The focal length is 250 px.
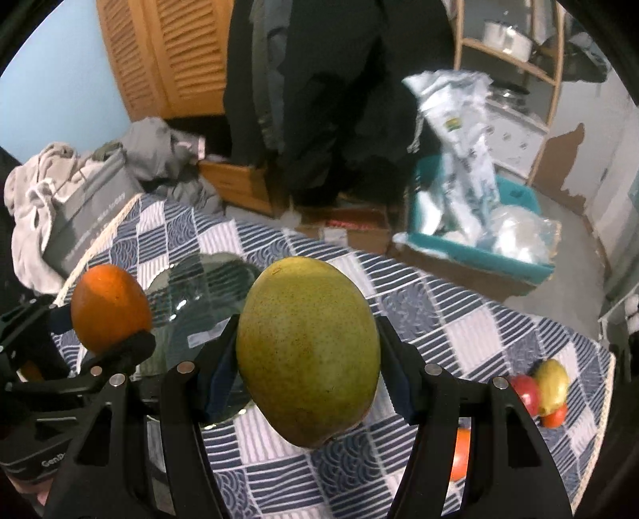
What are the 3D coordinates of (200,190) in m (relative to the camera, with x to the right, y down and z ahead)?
(-0.419, -0.262, 0.861)

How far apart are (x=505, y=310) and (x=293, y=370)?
0.347 meters

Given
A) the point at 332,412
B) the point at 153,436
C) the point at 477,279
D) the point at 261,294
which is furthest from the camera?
the point at 477,279

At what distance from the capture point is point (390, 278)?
31.7cm

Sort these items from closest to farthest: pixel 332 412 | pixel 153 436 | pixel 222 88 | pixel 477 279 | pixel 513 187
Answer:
pixel 332 412 → pixel 153 436 → pixel 477 279 → pixel 513 187 → pixel 222 88

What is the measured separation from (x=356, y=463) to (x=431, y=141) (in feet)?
1.853

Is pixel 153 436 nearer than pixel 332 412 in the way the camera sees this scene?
No

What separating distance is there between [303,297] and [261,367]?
2.9cm

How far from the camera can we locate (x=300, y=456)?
7.66 inches

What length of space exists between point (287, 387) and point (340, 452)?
8.57 inches

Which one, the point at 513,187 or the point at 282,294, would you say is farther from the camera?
the point at 513,187

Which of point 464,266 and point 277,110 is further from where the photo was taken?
point 277,110

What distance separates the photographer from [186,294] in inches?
13.90

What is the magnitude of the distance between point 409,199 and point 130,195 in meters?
0.673

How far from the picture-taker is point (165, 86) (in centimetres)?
58.8

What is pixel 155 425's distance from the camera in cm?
22.0

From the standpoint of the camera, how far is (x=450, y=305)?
28.7 centimetres

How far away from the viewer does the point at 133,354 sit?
0.349 ft

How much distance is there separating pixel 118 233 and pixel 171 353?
33.1 centimetres

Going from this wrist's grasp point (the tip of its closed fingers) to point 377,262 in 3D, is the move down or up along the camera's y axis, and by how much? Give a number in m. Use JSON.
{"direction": "up", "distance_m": 0.031}

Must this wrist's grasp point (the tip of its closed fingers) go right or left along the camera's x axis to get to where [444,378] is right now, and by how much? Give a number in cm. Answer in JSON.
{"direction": "right", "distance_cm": 4.3}

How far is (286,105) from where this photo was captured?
0.408 m

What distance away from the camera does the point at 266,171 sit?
0.756 metres

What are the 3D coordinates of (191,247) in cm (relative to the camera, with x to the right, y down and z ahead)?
(-20.8, -2.0, 40.4)

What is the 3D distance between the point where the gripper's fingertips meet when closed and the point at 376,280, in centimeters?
20.6

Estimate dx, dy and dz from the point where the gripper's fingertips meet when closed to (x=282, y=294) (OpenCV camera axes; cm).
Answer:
(-1.1, -2.3, -4.1)

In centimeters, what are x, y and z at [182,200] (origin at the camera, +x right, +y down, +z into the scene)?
(-45.9, -21.1, 79.4)
